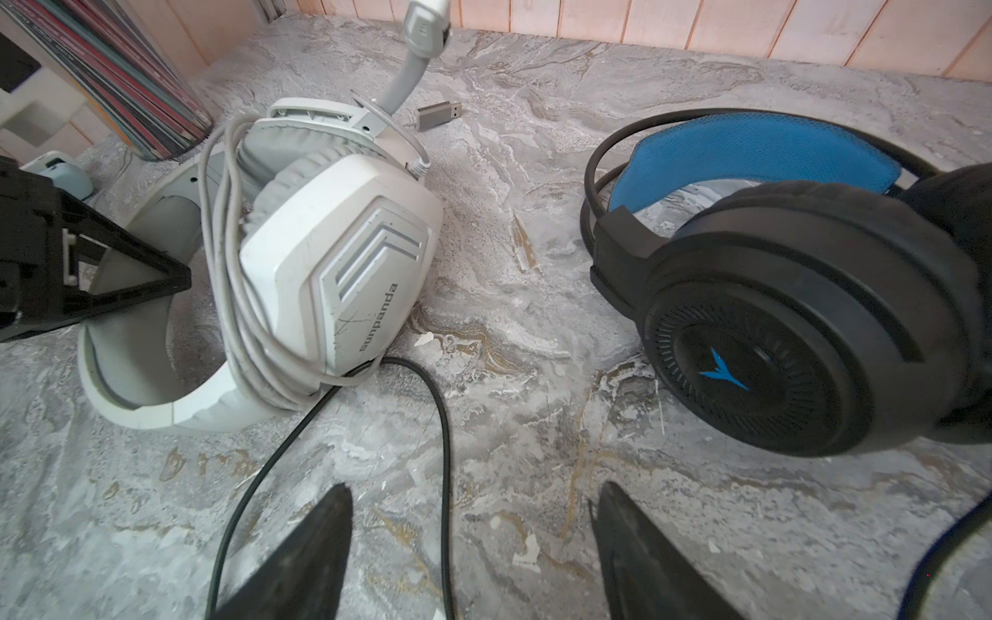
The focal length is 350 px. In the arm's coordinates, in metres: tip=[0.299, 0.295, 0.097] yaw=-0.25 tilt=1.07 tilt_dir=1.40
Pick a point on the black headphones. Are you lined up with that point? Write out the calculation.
Black headphones: at (778, 321)
Spot straight below the gripper: (493, 524)
Gap right in the picture: about 0.101 m
Gap up in the picture: about 0.045 m
Picture right, in the arm's axes = (cos(yaw), sin(yaw)) = (cos(-0.25), sin(-0.25)) = (0.969, -0.247)
Picture up, in the arm's axes = (-sin(yaw), cos(yaw)) = (0.247, 0.969)
Move = gap right * picture right + gap up * picture up = 0.101 * (0.969, -0.247) + 0.045 * (0.247, 0.969) = (0.109, 0.019) m
Target = tip + move = (0.299, 0.295) + (0.109, 0.019) = (0.408, 0.314) m
Length of the move = sqrt(0.109^2 + 0.019^2) = 0.111 m
Lined up (within 0.02 m)? 0.111 >= 0.02, so no
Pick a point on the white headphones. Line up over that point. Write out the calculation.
White headphones: at (343, 252)
Spot straight below the gripper: (493, 524)
Gap right in the picture: about -0.051 m
Gap up in the picture: about 0.085 m
Picture right, in the arm's axes = (cos(yaw), sin(yaw)) = (cos(-0.25), sin(-0.25)) = (0.969, -0.247)
Picture up, in the arm's axes = (-sin(yaw), cos(yaw)) = (0.247, 0.969)
Move = gap right * picture right + gap up * picture up = -0.051 * (0.969, -0.247) + 0.085 * (0.247, 0.969) = (-0.028, 0.095) m
Target = tip + move = (0.299, 0.295) + (-0.028, 0.095) = (0.271, 0.390) m
Length of the move = sqrt((-0.028)^2 + 0.095^2) = 0.099 m
Lined up before moving (within 0.02 m)? 0.099 >= 0.02, so no
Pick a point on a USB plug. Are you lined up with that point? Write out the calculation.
USB plug: at (439, 114)
Spot straight below the gripper: (493, 524)
Gap right in the picture: about -0.036 m
Gap up in the picture: about 0.316 m
Picture right, in the arm's axes = (cos(yaw), sin(yaw)) = (cos(-0.25), sin(-0.25)) = (0.969, -0.247)
Picture up, in the arm's axes = (-sin(yaw), cos(yaw)) = (0.247, 0.969)
Move = gap right * picture right + gap up * picture up = -0.036 * (0.969, -0.247) + 0.316 * (0.247, 0.969) = (0.043, 0.315) m
Target = tip + move = (0.299, 0.295) + (0.043, 0.315) = (0.342, 0.610) m
Length of the move = sqrt(0.043^2 + 0.315^2) = 0.318 m
Lined up (within 0.02 m)? 0.318 >= 0.02, so no
